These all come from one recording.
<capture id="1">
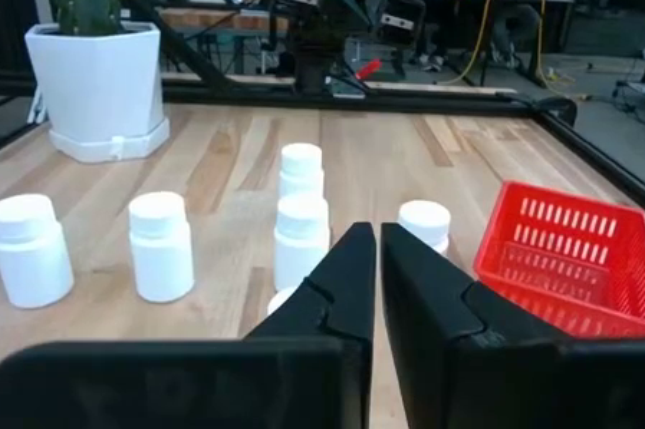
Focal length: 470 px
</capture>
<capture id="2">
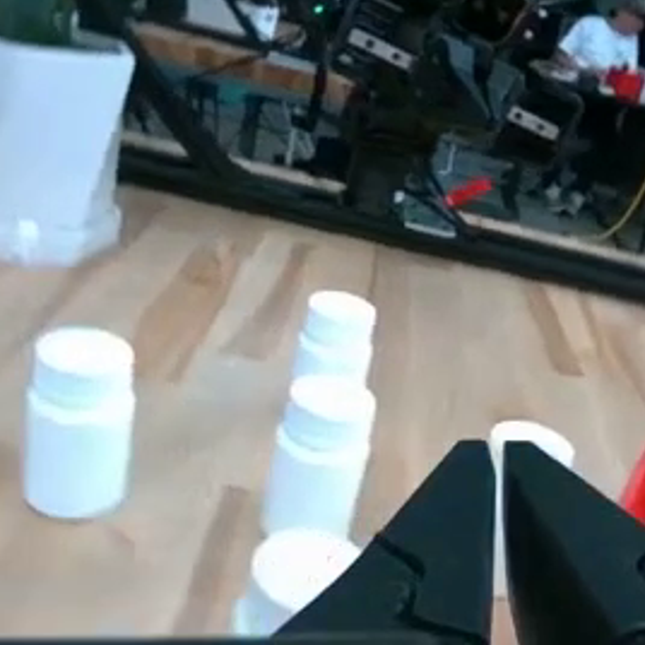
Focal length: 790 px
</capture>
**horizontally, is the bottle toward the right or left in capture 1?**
left

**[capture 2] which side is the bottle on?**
left

